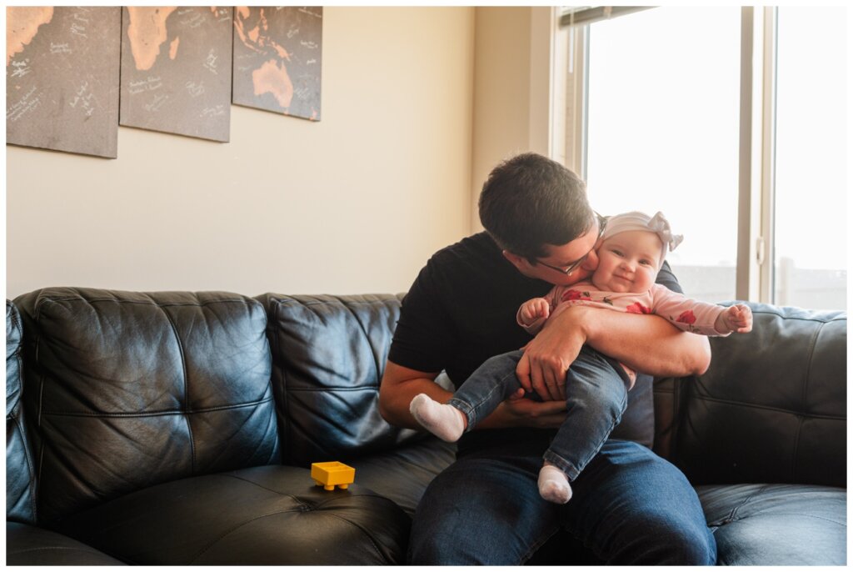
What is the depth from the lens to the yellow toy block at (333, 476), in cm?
154.1
